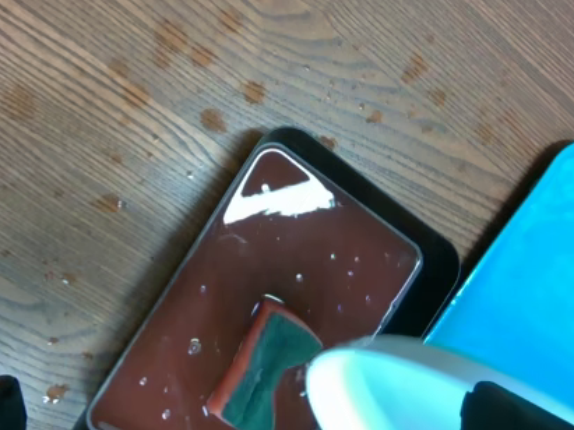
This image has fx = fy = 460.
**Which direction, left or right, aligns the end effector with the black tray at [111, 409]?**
Horizontally, the black tray at [111, 409] is offset from the gripper to the left.

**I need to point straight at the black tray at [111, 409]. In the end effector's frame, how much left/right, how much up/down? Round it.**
The sideways and vertical offset from the gripper's axis to the black tray at [111, 409] is 10 centimetres to the left and 18 centimetres down.

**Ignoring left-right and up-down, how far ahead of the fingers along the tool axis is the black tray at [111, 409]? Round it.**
Counting only the direction the gripper points, the black tray at [111, 409] is ahead of the jaw tips by 17 centimetres.

